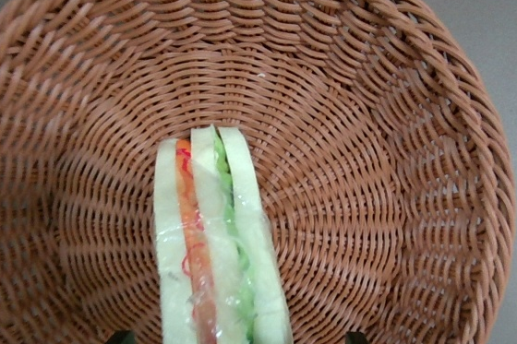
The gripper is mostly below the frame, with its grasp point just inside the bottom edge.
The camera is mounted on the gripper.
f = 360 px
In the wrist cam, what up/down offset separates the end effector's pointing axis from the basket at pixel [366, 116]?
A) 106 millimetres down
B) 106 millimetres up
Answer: B)
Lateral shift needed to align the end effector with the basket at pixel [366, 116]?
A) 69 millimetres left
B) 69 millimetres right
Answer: B)
